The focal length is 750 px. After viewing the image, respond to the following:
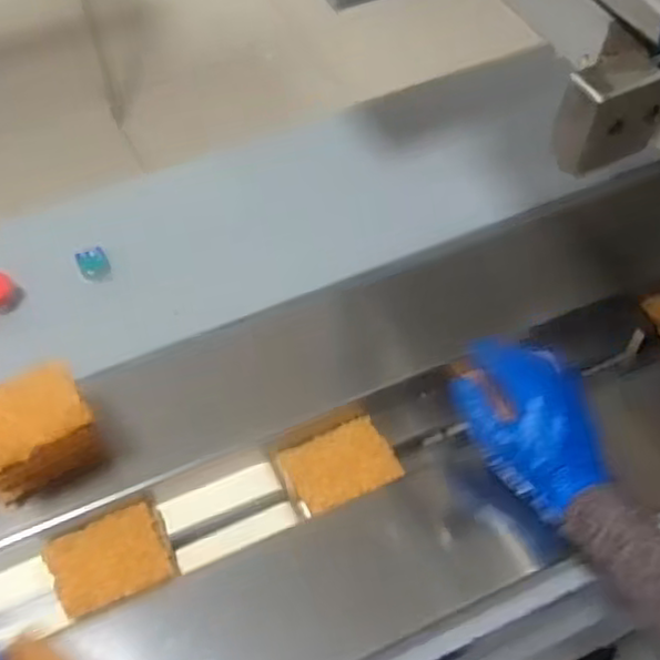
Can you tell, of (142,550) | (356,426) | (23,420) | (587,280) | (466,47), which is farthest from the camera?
(466,47)

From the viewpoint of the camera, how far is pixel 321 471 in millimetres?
643

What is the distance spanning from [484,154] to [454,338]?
23.7cm

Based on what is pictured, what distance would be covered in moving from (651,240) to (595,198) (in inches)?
3.08

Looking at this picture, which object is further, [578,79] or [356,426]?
[356,426]

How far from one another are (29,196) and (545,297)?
1628mm

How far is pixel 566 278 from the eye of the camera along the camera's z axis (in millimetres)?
901

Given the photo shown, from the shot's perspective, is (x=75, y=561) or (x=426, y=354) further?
(x=426, y=354)

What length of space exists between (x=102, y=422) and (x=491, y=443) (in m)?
0.318

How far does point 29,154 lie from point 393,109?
1.565 metres

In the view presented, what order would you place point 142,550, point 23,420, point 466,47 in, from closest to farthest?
point 23,420 → point 142,550 → point 466,47

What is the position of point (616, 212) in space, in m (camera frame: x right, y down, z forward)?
(0.309, -0.122, 0.847)

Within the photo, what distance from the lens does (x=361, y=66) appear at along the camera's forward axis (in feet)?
6.738

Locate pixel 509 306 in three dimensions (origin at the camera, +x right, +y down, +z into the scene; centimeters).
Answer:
(22.4, -2.5, 96.0)

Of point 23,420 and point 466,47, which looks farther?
point 466,47

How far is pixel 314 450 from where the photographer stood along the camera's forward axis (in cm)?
65.5

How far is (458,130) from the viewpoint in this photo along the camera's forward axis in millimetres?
906

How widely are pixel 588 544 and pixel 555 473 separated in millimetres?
58

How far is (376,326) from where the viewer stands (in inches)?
40.82

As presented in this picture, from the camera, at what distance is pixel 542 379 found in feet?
1.924

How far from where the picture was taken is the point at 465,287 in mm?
986

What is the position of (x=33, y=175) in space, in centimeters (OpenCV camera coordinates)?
(-82.2, -41.5, 216.6)

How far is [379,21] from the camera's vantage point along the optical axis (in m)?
2.002
